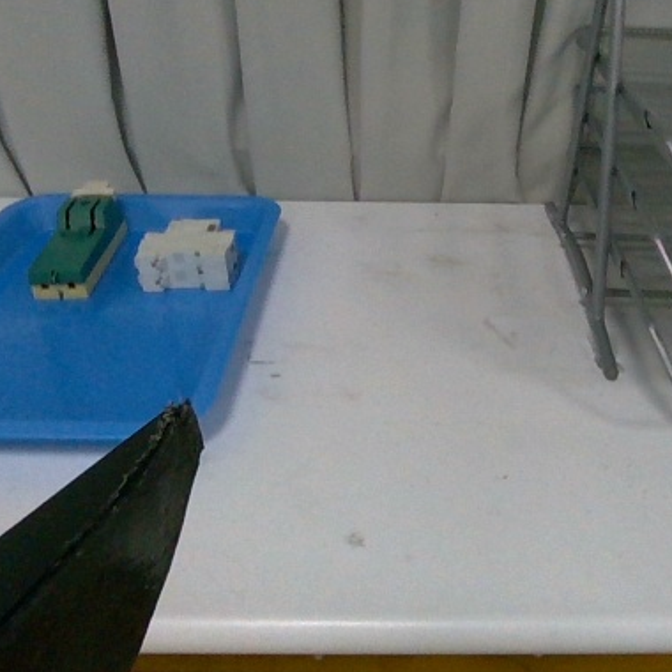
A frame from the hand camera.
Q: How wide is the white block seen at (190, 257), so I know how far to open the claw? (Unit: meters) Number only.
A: 0.083
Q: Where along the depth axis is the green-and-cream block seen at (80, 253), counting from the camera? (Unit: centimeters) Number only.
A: 59.3
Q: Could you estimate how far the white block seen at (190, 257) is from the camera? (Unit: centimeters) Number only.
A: 58.5
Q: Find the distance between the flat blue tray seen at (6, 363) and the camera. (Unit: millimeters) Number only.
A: 518
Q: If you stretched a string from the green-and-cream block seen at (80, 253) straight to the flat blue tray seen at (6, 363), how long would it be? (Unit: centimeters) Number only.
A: 11.3
